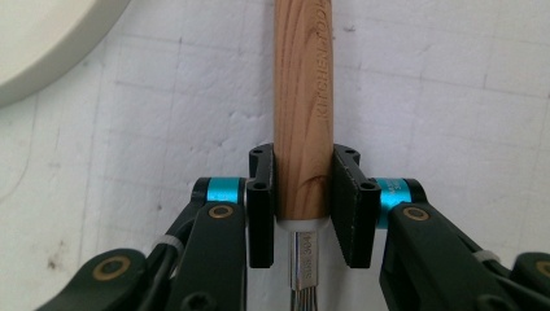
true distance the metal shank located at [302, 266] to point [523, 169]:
4 inches
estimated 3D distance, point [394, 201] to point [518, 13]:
4 inches
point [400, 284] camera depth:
3 inches
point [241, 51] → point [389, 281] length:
4 inches
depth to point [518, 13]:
4 inches
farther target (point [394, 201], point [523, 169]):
Point [523, 169]
